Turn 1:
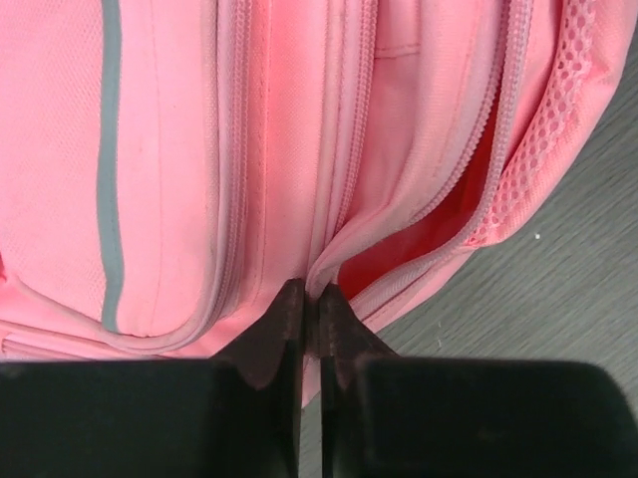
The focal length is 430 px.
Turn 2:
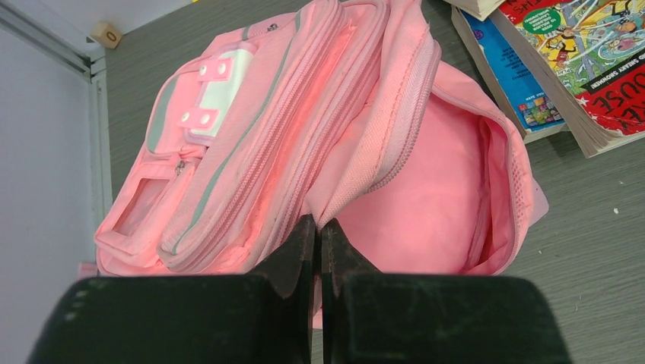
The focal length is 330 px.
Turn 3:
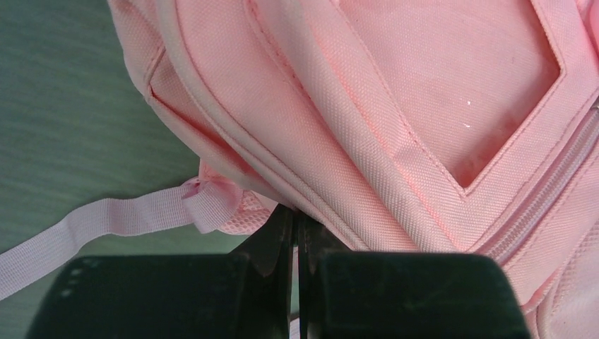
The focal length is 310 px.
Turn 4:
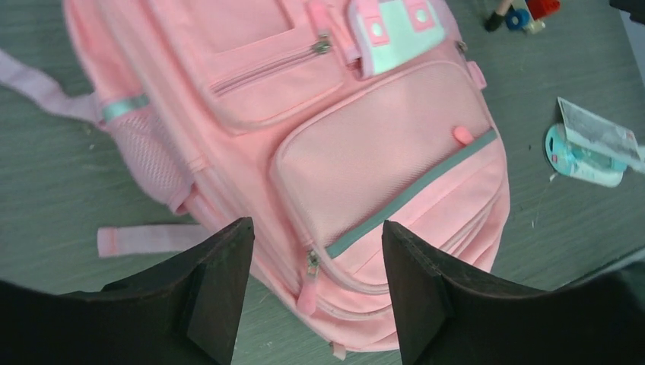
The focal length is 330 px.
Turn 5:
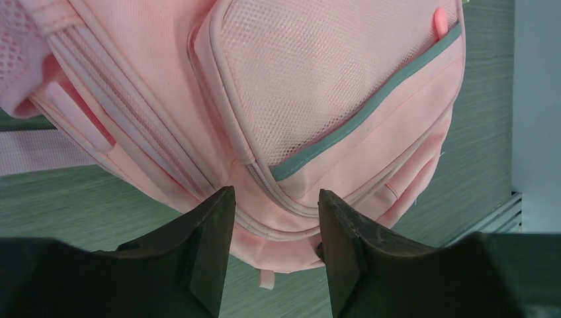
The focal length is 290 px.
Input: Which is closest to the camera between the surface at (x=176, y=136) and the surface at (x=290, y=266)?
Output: surface at (x=176, y=136)
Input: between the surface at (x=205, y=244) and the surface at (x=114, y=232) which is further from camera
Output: surface at (x=114, y=232)
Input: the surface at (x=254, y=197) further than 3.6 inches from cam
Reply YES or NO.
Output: YES
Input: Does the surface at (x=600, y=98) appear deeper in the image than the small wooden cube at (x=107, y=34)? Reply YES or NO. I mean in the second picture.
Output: NO
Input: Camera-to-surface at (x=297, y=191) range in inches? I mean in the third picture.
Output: 4.3
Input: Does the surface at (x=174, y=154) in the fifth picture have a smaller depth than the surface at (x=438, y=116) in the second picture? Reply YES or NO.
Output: YES
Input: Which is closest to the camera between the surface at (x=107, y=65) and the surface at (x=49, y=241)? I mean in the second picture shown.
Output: surface at (x=49, y=241)
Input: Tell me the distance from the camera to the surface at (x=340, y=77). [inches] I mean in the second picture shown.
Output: 6.2
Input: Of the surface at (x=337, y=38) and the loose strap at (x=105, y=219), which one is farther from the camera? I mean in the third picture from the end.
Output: loose strap at (x=105, y=219)
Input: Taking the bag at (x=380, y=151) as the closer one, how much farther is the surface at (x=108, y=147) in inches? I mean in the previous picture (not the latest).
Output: 1.9
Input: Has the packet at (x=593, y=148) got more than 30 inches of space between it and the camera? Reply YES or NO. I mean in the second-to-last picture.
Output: NO
